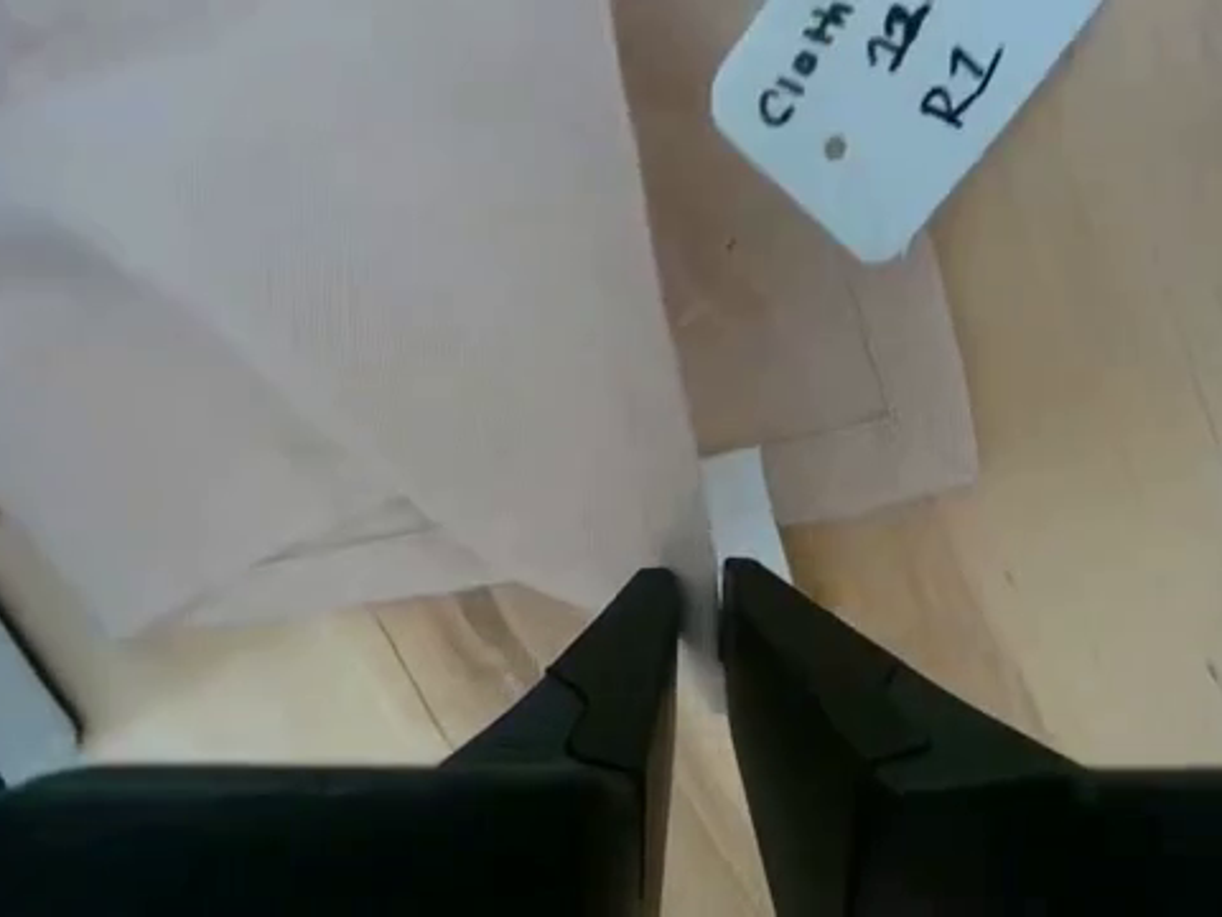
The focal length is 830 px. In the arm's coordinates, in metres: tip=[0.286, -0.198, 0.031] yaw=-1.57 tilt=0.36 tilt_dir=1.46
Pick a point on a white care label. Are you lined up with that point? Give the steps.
White care label: pixel (866, 87)
Where the gripper would land: (754, 520)
Gap right in the image ≈ 0.013 m
Gap up in the image ≈ 0.068 m
Image right, in the arm's axes = (cos(yaw), sin(yaw)) = (cos(-1.57), sin(-1.57)) = (0.001, -1.000)
Image up, in the arm's axes = (-sin(yaw), cos(yaw)) = (1.000, 0.001)
Move = gap right * image right + gap up * image up = 0.013 * (0.001, -1.000) + 0.068 * (1.000, 0.001) = (0.068, -0.013) m
New position = tip + move = (0.286, -0.198) + (0.068, -0.013) = (0.354, -0.211) m
Distance to move = sqrt(0.068^2 + (-0.013)^2) = 0.069 m
Lined up (within 0.02 m)? 0.069 >= 0.02, so no
